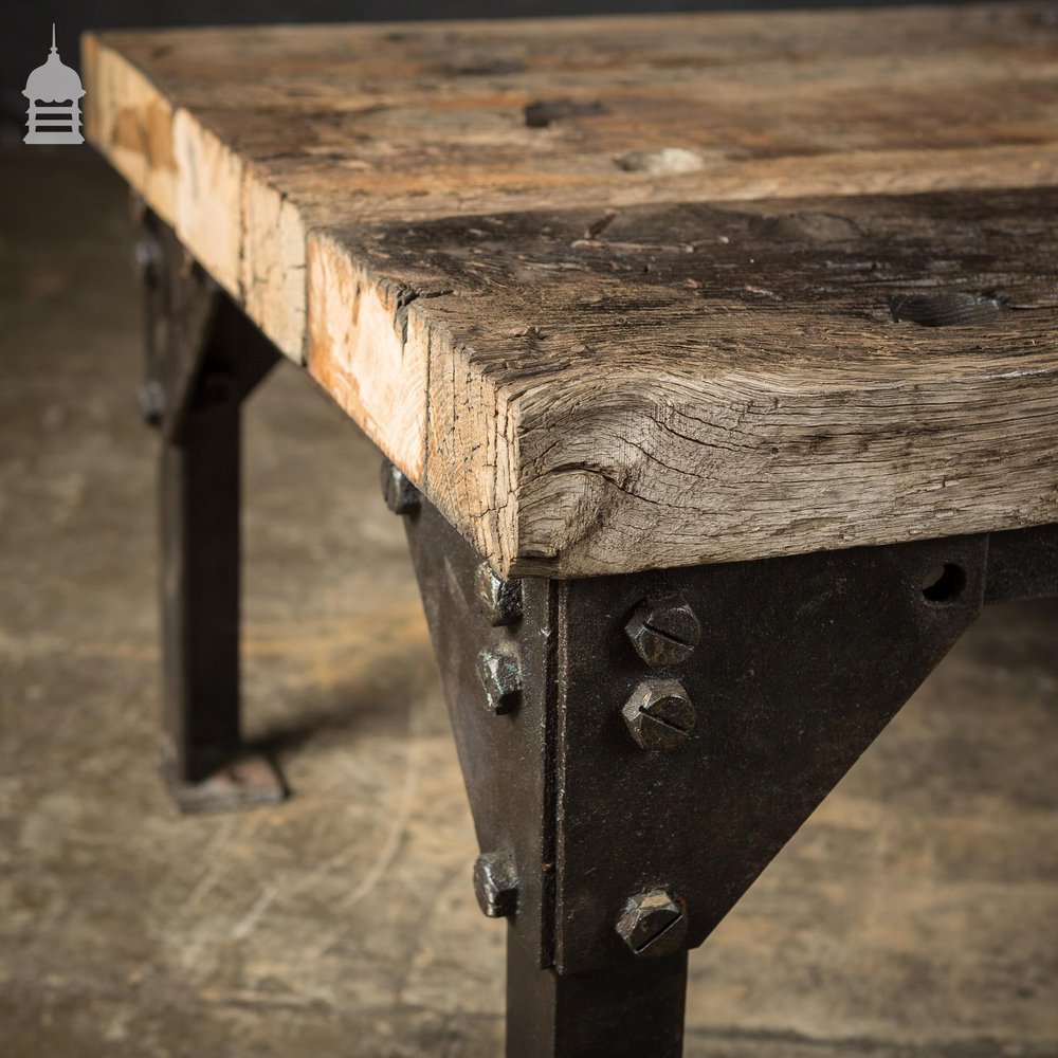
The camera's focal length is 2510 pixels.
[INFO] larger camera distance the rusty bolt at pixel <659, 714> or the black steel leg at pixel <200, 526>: The black steel leg.
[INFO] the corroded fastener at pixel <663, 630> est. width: 2 cm.
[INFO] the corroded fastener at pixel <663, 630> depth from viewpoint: 83 cm.
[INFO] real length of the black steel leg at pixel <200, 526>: 36 cm.
